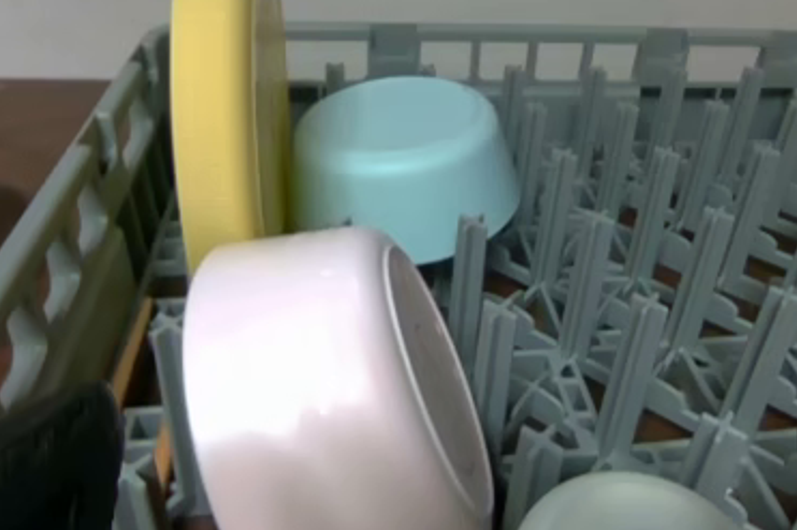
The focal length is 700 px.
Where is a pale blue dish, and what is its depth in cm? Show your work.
Pixel: (402, 153)
Edge pixels: (295, 170), (514, 170)
Span in pixels = 514 − 295 = 219 px
Real span ≈ 10.1 cm
Distance = focal length × real span ÷ span in pixels = 700 × 10.1 ÷ 219 = 32.3 cm
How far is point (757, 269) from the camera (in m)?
0.392
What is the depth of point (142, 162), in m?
0.354
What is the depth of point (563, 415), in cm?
29.0
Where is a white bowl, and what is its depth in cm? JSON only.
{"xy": [336, 430], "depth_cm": 15.5}
